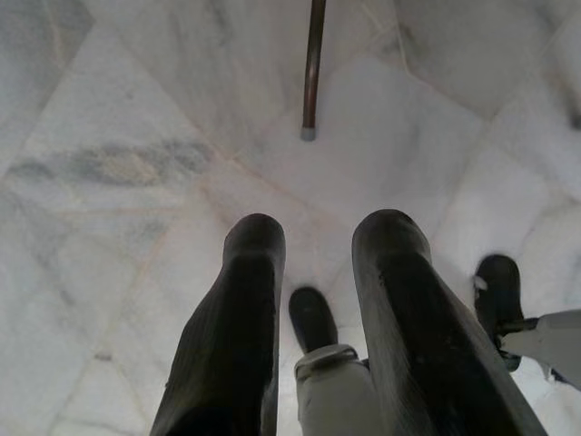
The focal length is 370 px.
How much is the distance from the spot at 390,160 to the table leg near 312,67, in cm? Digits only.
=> 20.4
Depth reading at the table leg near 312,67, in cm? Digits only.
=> 54.0
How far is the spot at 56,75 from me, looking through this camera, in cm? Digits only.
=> 66.0
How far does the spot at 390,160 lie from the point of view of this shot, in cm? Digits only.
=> 62.5
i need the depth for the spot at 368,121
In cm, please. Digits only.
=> 62.7
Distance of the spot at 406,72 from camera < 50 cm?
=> no
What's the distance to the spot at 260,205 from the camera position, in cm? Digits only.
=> 63.3
